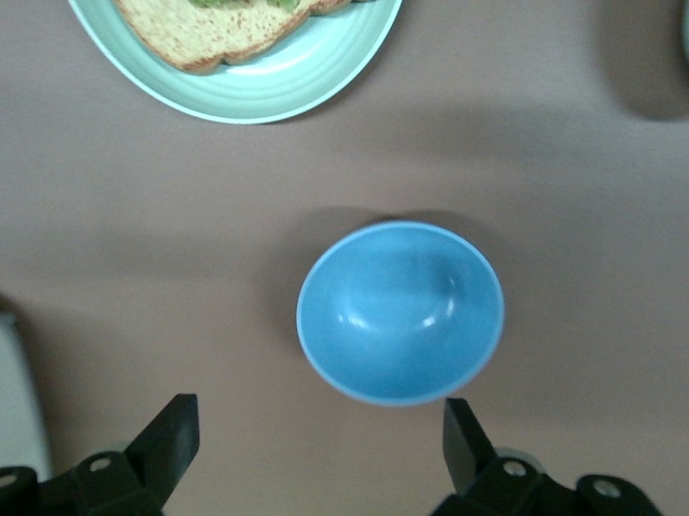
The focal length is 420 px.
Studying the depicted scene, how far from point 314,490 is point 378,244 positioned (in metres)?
0.263

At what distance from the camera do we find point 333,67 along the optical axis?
0.851 ft

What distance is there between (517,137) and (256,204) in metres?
0.188

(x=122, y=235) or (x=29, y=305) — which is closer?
(x=122, y=235)

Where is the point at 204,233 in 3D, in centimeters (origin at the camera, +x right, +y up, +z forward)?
(-10.7, 2.2, 31.1)

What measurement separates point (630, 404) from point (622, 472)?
7.9 centimetres

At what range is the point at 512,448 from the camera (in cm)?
38.3

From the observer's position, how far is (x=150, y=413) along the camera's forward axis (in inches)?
14.66

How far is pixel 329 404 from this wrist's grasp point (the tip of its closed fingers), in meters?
0.213

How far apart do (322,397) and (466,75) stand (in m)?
0.277

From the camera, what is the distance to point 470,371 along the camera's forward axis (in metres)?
0.287

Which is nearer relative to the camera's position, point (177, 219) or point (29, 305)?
point (177, 219)

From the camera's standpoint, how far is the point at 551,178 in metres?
0.294

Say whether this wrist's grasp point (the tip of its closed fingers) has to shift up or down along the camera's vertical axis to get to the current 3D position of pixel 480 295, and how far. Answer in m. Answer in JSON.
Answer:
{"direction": "up", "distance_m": 0.040}

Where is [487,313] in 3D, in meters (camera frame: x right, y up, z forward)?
(0.094, -0.034, 0.282)

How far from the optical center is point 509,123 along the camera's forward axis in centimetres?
28.1

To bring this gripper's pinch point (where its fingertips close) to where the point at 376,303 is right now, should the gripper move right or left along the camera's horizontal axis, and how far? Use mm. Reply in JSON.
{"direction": "right", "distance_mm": 32}

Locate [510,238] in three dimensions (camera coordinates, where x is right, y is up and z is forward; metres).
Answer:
(0.122, 0.018, 0.311)

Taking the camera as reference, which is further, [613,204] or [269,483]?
[269,483]

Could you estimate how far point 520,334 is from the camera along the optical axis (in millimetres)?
341

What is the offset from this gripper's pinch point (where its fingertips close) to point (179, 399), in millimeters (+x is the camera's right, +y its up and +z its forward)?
(-47, 16, -23)

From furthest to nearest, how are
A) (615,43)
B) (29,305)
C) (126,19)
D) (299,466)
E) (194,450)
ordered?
(299,466)
(29,305)
(615,43)
(126,19)
(194,450)

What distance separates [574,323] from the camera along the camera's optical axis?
33.5 cm

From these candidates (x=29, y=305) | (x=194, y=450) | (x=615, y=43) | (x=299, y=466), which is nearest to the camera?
(x=194, y=450)

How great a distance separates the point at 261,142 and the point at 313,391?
21.2 cm

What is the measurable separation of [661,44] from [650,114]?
42 mm

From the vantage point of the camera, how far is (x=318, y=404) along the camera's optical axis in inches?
14.47
